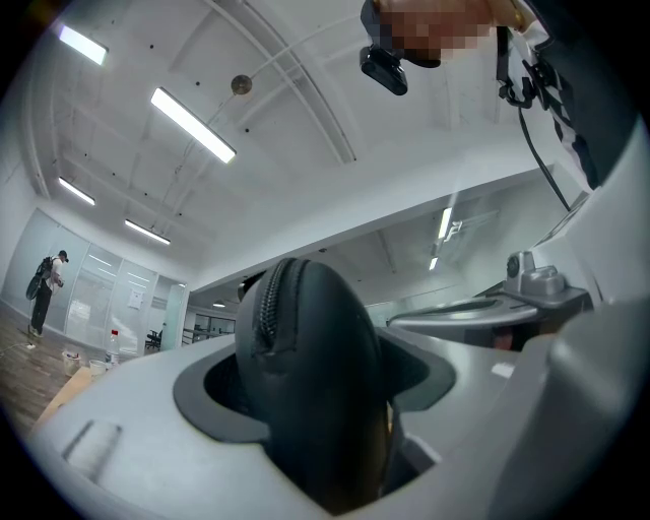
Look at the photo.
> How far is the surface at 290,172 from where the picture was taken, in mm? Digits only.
2528
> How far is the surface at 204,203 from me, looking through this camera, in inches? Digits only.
111.5
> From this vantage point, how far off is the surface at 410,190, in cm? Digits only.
151.9
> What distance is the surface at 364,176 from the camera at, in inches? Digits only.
76.5
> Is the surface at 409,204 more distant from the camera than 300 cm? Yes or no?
no
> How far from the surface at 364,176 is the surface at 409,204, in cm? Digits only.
81.9
